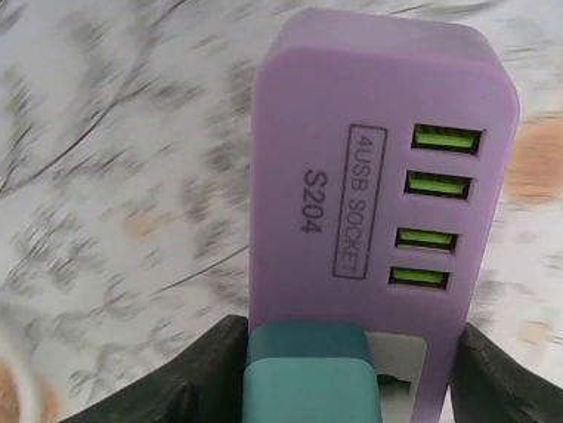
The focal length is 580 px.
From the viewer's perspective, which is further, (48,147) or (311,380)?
(48,147)

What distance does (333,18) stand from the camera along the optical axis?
0.119 metres

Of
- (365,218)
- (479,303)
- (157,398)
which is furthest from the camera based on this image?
(479,303)

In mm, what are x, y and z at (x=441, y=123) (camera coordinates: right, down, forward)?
(29, -16, 105)

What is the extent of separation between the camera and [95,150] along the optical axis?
207 mm

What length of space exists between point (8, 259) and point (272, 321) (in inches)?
5.24

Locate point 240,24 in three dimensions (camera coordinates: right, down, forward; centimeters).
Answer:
(-1.3, -5.9, 19.1)

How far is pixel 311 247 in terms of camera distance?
0.120 meters

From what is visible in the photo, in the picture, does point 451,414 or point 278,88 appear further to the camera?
point 451,414

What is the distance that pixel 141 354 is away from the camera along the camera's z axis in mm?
225

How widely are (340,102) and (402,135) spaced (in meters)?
0.013

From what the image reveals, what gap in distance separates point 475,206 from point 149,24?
0.421ft

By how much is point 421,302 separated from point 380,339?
1.3cm

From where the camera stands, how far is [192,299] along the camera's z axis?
0.712ft

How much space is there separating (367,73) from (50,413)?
20.0 cm

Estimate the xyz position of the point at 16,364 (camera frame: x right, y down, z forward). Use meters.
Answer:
(-0.102, 0.060, 0.231)

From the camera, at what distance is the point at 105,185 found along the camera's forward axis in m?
0.209

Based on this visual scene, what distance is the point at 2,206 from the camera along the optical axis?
0.706ft

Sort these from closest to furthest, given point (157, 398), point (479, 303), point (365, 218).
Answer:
point (157, 398) → point (365, 218) → point (479, 303)

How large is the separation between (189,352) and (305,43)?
64mm

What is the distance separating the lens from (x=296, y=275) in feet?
0.407

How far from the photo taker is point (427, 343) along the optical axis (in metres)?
0.128

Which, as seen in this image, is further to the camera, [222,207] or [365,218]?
[222,207]
